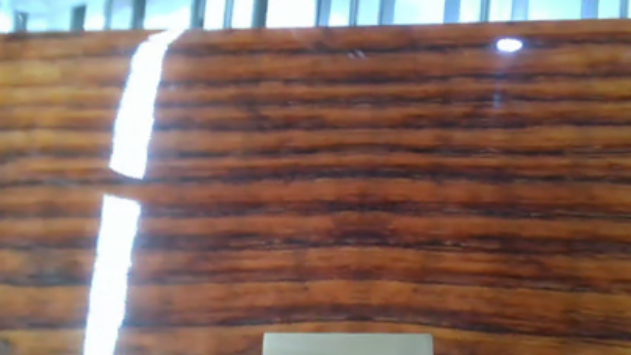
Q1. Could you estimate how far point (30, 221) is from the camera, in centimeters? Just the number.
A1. 45.8

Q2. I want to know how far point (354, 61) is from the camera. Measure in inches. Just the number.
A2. 17.1

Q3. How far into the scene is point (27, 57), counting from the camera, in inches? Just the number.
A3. 18.7

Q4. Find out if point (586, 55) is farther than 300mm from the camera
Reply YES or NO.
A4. YES

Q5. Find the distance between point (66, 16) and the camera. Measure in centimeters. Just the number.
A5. 47.4

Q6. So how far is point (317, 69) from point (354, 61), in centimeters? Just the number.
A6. 2.4

